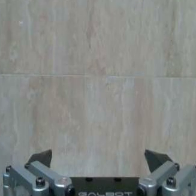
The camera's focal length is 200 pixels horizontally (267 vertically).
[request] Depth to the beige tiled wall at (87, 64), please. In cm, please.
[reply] 38.9 cm
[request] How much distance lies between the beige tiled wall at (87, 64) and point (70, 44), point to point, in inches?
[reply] 1.8 in
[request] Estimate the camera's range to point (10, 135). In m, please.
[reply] 0.381 m
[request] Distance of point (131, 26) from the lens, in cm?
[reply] 39.3 cm
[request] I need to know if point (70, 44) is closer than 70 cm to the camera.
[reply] Yes
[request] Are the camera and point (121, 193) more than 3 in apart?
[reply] Yes
